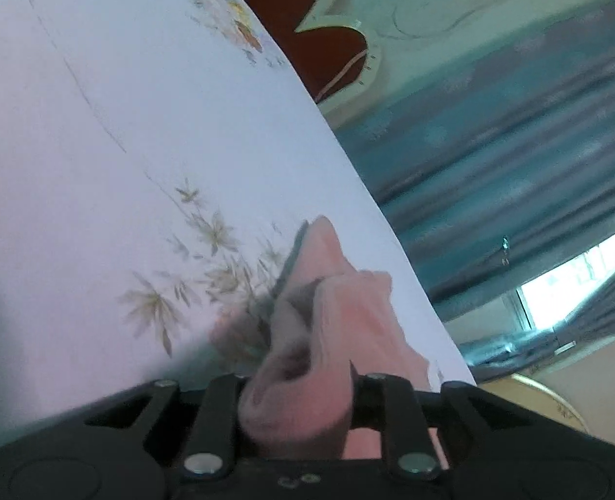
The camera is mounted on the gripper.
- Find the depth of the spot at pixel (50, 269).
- I'd say 81 mm.
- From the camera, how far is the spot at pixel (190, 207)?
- Looks like 151 mm.
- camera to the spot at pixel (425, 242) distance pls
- Roughly 1332 mm.
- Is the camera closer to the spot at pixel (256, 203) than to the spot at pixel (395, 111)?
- yes
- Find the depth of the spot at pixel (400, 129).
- Roughly 1267 mm.
